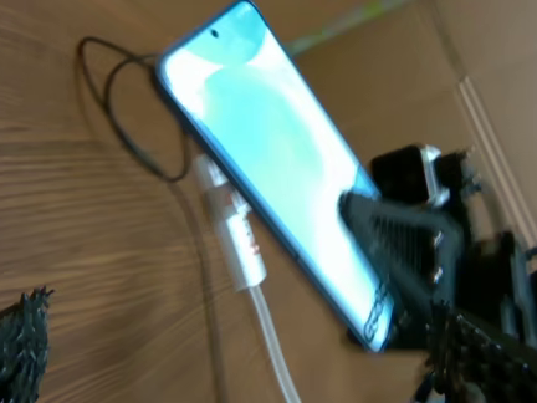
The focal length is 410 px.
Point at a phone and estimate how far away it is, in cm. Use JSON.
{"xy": [249, 110], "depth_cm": 16.3}
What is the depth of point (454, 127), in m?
0.86
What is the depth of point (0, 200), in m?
0.30
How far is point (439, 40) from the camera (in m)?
0.88
